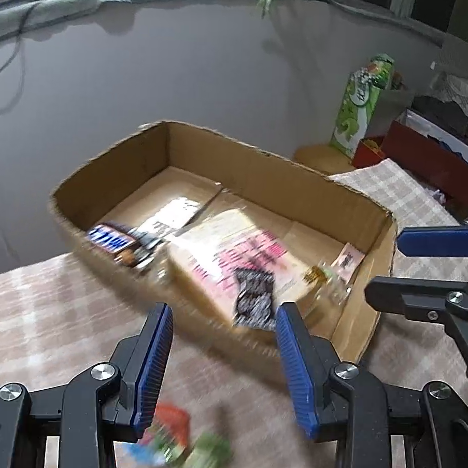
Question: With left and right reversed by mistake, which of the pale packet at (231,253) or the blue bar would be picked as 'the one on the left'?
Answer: the pale packet

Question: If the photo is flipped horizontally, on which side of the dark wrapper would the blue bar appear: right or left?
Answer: right

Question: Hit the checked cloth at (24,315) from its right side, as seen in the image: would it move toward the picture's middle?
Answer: no

